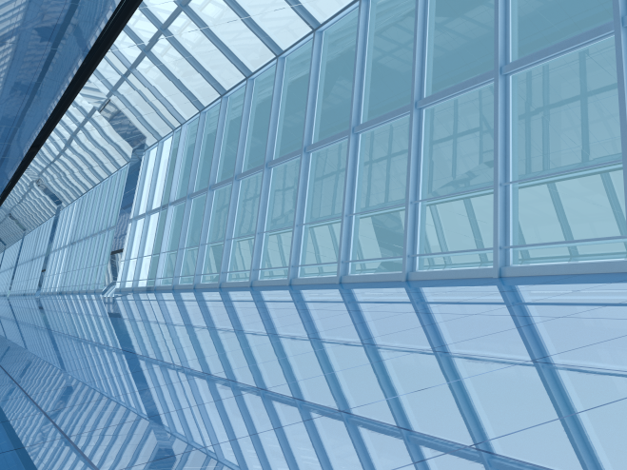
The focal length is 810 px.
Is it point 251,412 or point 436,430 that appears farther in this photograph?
point 251,412

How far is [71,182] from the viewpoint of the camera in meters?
31.6

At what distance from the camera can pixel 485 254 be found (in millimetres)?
42072

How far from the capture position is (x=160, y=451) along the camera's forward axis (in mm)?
3696

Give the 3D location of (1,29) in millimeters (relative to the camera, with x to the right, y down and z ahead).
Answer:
(-3988, -2483, 9955)

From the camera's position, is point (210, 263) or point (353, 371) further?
point (210, 263)

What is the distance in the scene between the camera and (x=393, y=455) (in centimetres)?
305

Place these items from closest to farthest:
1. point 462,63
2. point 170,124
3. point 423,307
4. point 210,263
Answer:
1. point 423,307
2. point 170,124
3. point 210,263
4. point 462,63

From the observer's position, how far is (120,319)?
13.1 metres

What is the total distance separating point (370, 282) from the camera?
12.1 m

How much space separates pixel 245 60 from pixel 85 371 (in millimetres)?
10176

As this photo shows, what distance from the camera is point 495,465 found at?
275cm

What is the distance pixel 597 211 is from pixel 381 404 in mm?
46337

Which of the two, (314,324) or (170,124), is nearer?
(314,324)

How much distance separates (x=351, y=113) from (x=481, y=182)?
30.5 m

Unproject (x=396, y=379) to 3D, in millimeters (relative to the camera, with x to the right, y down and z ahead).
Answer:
(401, 658, 4406)

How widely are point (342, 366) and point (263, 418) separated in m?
1.13

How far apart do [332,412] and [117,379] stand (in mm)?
2718

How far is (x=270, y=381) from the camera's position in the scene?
496 centimetres

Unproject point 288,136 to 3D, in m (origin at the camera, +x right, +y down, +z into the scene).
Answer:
(-1.09, -4.20, 36.46)

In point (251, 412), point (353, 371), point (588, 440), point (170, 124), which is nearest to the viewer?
point (588, 440)

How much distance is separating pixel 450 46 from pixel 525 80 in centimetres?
534

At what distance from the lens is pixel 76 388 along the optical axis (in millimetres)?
6039
